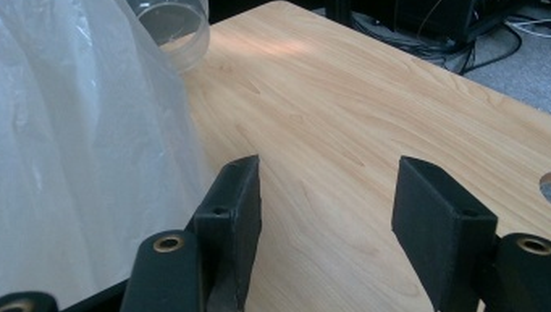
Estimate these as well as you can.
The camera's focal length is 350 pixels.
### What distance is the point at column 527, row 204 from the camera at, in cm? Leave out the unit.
27.5

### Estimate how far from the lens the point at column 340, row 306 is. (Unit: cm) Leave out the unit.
24.1

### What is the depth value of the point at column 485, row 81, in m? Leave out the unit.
1.360

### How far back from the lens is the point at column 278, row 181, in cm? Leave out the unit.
33.3

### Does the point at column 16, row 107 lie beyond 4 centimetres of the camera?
Yep.

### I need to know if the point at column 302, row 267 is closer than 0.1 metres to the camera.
Nope.

